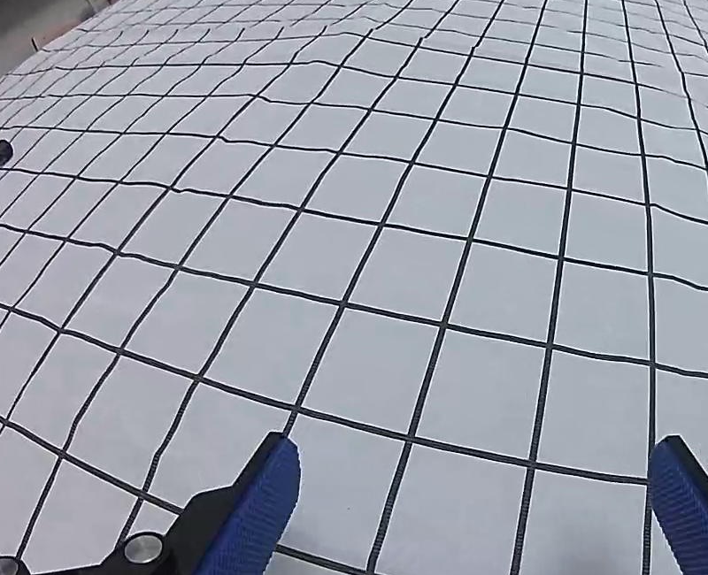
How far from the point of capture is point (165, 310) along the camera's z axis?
0.701 ft

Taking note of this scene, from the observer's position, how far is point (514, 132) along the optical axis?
0.281m

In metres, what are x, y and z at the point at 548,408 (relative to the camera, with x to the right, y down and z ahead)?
(0.063, 0.040, 0.168)

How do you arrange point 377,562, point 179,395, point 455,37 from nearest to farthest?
1. point 377,562
2. point 179,395
3. point 455,37

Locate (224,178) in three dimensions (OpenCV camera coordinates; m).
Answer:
(-0.068, -0.055, 0.271)

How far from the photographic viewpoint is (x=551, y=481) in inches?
5.92

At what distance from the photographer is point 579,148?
0.879 ft

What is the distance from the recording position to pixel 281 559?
0.144 meters

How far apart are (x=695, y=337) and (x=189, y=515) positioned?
0.609ft

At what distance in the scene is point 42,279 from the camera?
0.773 ft

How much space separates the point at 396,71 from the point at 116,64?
0.825 feet

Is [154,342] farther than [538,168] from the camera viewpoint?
No

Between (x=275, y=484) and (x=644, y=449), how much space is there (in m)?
0.119

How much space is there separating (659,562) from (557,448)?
0.162 feet

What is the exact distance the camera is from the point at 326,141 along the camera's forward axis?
0.285 metres

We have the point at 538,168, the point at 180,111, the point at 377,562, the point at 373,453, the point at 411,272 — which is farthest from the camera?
the point at 180,111

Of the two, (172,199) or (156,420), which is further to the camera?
(172,199)

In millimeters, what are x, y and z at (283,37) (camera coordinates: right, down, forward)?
(-64, -196, 399)

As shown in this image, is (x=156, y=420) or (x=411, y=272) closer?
(x=156, y=420)

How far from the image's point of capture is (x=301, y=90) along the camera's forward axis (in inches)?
13.00

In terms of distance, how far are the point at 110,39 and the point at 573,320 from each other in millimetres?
505

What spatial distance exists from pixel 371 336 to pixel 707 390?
0.411 ft

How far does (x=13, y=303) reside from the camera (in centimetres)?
22.7
